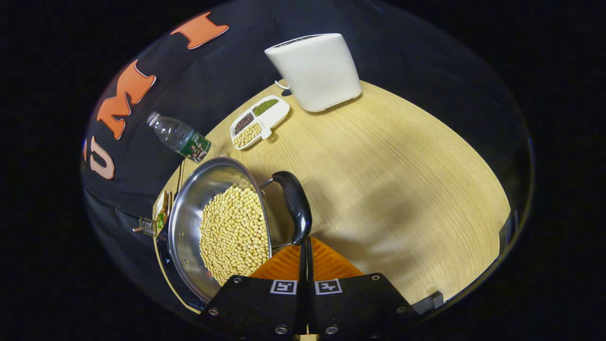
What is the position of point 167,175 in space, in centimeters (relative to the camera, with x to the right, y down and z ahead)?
(-63.3, -5.3, 55.0)

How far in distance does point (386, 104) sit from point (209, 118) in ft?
1.92

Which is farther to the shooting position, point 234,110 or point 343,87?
point 234,110

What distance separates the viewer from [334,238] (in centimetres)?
16.4

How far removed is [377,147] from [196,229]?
0.37 metres

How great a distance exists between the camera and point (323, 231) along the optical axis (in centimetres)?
17.4

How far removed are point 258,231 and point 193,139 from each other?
0.23m

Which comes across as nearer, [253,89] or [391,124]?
[391,124]

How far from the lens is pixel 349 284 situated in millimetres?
62

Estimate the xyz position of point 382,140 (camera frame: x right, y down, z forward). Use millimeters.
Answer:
(117, -70, 189)

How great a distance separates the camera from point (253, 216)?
21.5 cm

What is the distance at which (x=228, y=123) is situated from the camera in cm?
41.7

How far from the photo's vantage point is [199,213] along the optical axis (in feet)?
0.90

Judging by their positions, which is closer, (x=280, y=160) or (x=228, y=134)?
(x=280, y=160)

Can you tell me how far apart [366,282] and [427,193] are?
0.14 metres

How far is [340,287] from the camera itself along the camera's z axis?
6.1 centimetres

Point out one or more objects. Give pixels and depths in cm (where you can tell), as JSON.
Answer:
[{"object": "steel pot", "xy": [189, 222]}, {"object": "plastic bottle", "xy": [182, 137], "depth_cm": 21.4}, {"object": "white appliance", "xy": [315, 69], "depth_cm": 16.7}]

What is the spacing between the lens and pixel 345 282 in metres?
0.07
